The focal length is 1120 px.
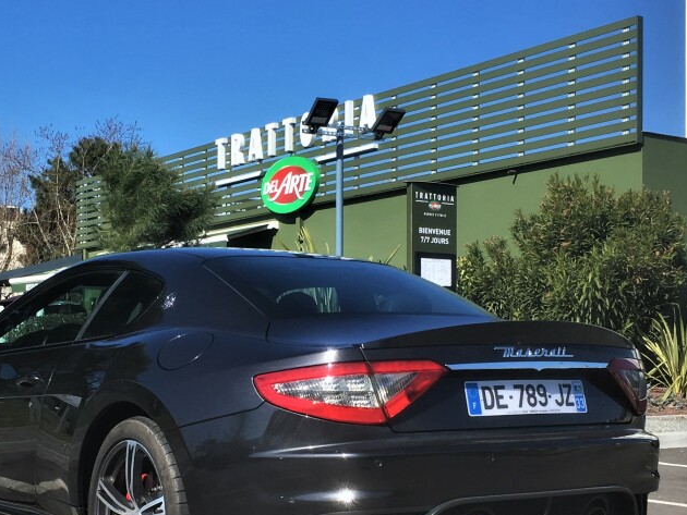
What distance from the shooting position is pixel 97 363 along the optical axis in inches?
167

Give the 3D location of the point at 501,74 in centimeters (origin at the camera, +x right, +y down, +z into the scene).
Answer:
(271, -316, 2014)

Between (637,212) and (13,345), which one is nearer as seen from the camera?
(13,345)

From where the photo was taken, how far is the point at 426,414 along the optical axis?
3.62 metres

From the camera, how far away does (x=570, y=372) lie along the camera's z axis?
4.04m

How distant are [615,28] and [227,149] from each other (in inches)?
454

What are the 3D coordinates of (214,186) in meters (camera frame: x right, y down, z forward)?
(-3.15, -1.71, 27.35)

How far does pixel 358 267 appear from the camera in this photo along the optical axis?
4.88m

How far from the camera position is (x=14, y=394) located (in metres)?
4.72

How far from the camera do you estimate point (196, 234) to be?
27.3 metres

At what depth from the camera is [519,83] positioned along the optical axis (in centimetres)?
1976

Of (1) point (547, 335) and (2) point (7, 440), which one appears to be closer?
(1) point (547, 335)

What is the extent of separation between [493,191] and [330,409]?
1671cm

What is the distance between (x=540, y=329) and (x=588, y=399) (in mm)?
326

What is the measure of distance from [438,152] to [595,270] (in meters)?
6.20

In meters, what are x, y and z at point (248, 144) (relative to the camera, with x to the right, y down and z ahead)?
(-2.24, -2.64, 26.47)

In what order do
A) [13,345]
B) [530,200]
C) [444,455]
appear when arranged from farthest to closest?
[530,200]
[13,345]
[444,455]

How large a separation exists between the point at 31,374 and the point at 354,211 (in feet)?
61.6

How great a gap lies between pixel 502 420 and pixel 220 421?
935 mm

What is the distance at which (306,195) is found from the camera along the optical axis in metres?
23.5

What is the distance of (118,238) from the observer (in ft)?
94.5

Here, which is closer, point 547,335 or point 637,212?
point 547,335

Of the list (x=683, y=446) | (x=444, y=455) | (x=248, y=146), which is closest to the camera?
(x=444, y=455)
